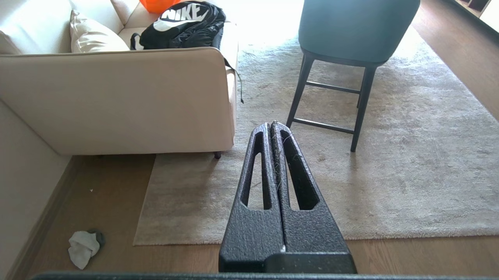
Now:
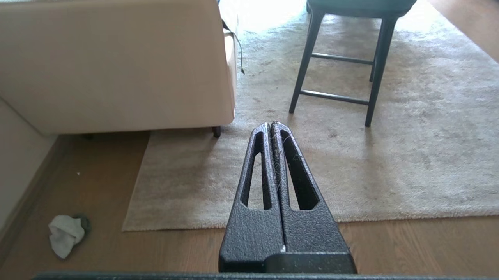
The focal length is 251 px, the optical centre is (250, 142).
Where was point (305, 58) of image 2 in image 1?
[299, 90]
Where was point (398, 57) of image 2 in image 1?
[384, 84]
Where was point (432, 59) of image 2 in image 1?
[414, 87]
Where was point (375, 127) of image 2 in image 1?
[359, 153]
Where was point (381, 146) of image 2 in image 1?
[364, 171]
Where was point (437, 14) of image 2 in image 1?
[421, 41]
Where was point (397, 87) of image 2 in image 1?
[381, 114]
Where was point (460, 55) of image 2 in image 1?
[439, 84]
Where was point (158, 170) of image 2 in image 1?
[164, 189]
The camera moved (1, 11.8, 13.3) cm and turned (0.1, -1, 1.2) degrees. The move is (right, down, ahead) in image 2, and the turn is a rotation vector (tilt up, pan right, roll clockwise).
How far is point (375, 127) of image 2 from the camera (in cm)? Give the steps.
In image 1: (359, 153)
Lens distortion: small
With the camera's turn undone = (359, 153) rotated by (-0.1, 1, -1.2) degrees = (364, 151)
Parallax in y = 151 - 127 = 24 px
Pixels from centre = 151 - 142 = 9 px
Depth = (focal length * move down - pixels from centre * move ahead) / parallax = (251 * 11.8 - 9 * 13.3) / 24 = (2961.8 - 119.7) / 24 = 2842.1 / 24 = 118.4 cm
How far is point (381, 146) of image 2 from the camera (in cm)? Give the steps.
In image 1: (364, 171)
Lens distortion: small
With the camera's turn undone = (364, 171) rotated by (-0.1, 1, -1.2) degrees = (370, 169)
Parallax in y = 169 - 146 = 23 px
Pixels from centre = 169 - 142 = 27 px
Depth = (focal length * move down - pixels from centre * move ahead) / parallax = (251 * 11.8 - 27 * 13.3) / 23 = (2961.8 - 359.1) / 23 = 2602.7 / 23 = 113.2 cm
